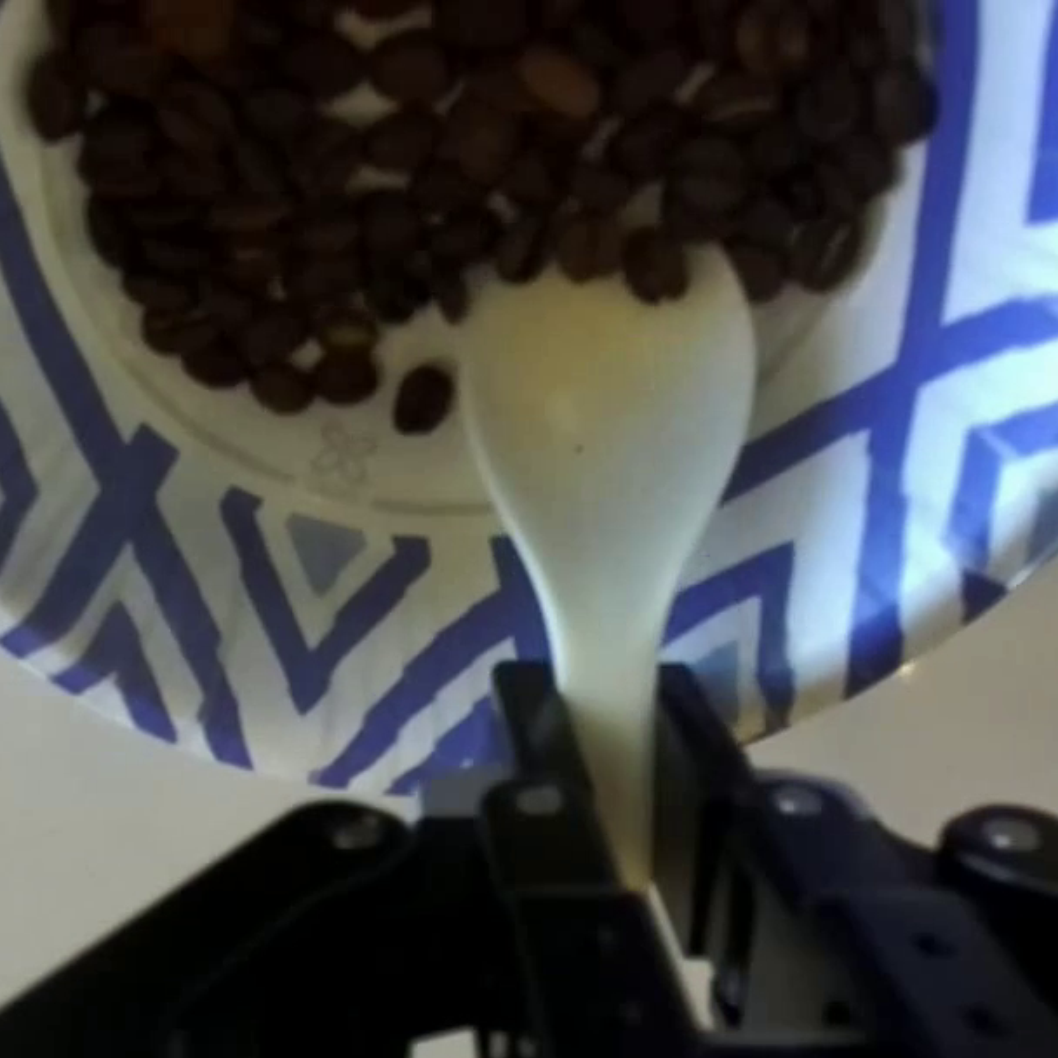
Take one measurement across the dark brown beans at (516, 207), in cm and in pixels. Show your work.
Physical size: about 9.6 cm
Opposite edges: (84, 207), (874, 207)
Apparent size = 874 - 84 = 790 px
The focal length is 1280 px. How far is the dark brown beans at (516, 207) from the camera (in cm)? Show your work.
Depth = focal length * physical size / apparent size = 1280 * 9.6 / 790 = 15.6 cm
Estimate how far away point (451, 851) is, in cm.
12.7
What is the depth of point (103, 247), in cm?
15.7
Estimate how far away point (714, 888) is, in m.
0.13
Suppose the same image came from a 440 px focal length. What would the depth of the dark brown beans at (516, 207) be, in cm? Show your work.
Depth = focal length * physical size / apparent size = 440 * 9.6 / 790 = 5.3 cm
